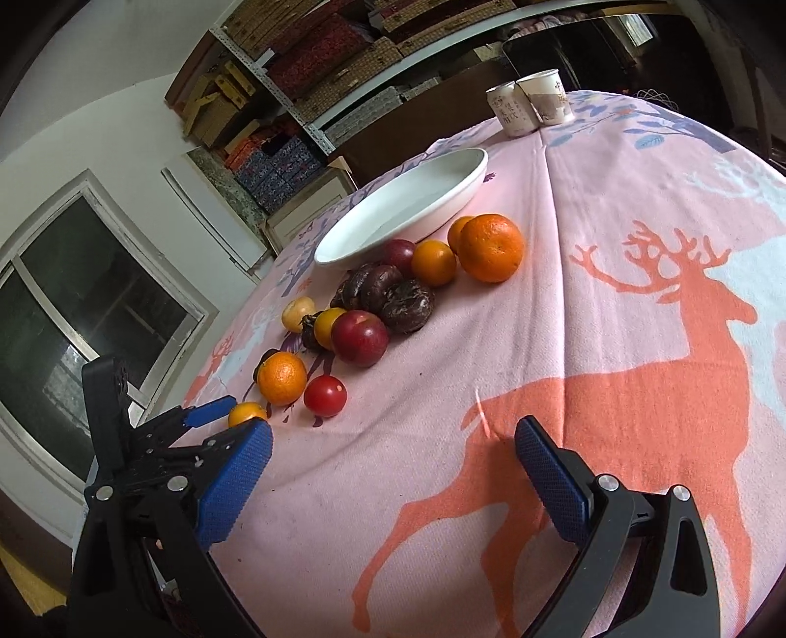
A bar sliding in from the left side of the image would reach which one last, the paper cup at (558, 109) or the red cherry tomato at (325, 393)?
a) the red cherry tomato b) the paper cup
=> b)
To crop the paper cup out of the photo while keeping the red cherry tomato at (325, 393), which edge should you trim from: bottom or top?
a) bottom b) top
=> b)
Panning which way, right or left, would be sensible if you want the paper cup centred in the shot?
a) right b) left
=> a)
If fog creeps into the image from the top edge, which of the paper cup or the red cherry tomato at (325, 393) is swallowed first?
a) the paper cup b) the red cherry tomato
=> a)
